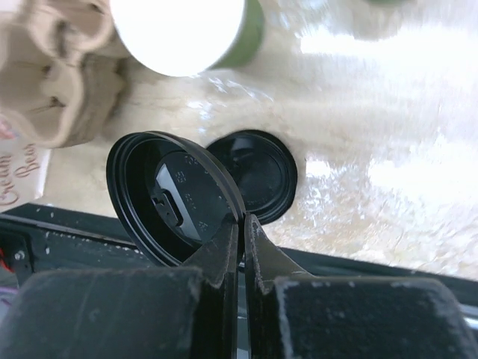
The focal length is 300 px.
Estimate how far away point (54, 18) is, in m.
0.237
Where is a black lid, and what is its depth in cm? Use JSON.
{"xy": [259, 162], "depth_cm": 26.5}
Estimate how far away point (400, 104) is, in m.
0.251
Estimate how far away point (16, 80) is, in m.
0.290
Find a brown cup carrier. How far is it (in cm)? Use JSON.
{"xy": [62, 46], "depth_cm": 25.1}
